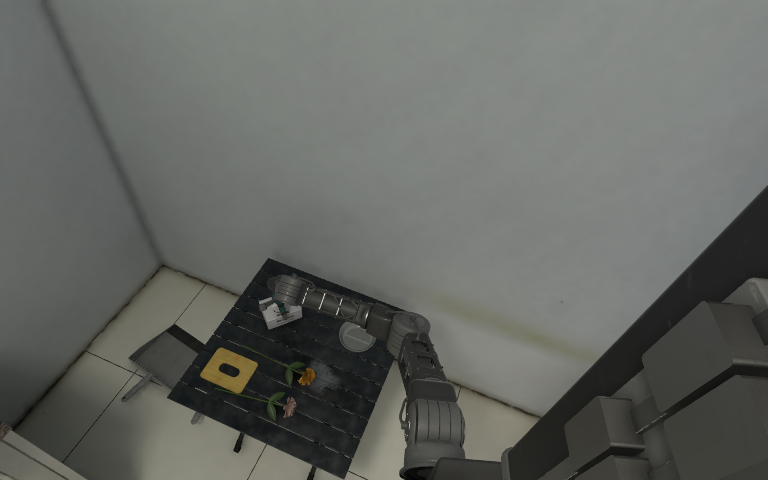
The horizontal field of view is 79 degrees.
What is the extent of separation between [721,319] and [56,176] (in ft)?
5.79

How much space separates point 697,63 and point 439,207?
636 millimetres

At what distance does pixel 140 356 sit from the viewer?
6.125 feet

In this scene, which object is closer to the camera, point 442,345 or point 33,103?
point 33,103

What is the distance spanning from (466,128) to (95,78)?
1.14 meters

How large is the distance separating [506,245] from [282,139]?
678 mm

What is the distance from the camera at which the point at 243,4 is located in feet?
3.43

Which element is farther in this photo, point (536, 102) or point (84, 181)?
point (84, 181)

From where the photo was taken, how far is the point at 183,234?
1887 millimetres

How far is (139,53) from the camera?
1.27 meters

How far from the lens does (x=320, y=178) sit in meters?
1.35

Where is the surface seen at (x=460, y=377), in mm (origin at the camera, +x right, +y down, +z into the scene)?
(304, 547, 1868)

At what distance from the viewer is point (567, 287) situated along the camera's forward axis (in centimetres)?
129.2

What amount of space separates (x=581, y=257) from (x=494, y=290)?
29.7cm

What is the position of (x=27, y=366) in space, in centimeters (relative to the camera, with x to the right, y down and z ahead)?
(-123.4, 43.8, 162.7)

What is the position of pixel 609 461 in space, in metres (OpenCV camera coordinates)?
(0.101, 0.099, 0.210)

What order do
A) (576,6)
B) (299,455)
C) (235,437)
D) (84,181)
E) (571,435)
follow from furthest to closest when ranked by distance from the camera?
(235,437), (84,181), (299,455), (576,6), (571,435)

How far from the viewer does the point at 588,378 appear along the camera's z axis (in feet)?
0.92

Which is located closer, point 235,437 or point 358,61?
point 358,61

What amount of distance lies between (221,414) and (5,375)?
0.82 metres

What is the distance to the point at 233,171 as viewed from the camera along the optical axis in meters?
1.48

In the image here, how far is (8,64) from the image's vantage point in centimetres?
123.3

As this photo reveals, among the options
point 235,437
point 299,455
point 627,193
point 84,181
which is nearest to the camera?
point 627,193
